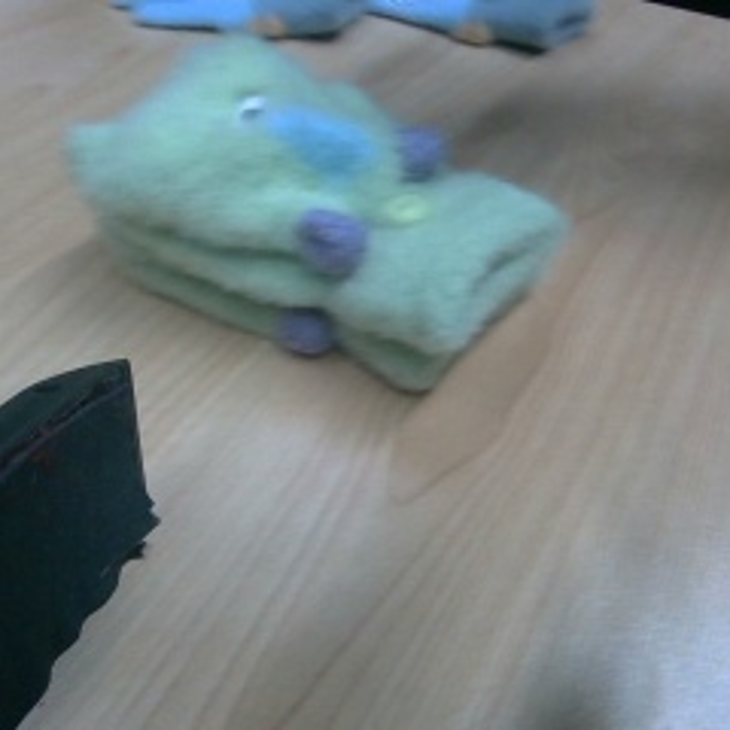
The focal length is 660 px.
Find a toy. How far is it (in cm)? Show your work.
Position in the image: (287, 211)
Endpoints: (119, 119), (497, 315)
Apparent span = √((497 - 119)² + (315 - 119)²) = 426 px
True span ≈ 10.3 cm
Distance = focal length × true span / apparent span = 660 × 10.3 / 426 = 16.0 cm
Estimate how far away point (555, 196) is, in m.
0.235
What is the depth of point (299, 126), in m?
0.158
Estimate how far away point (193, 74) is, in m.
0.169
